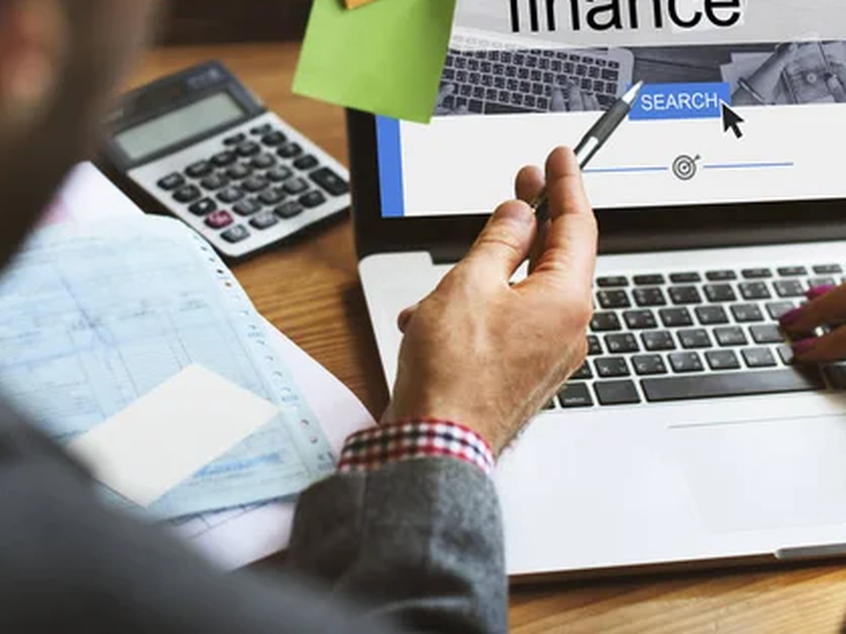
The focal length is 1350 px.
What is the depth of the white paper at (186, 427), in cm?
74.7
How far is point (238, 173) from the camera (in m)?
0.99
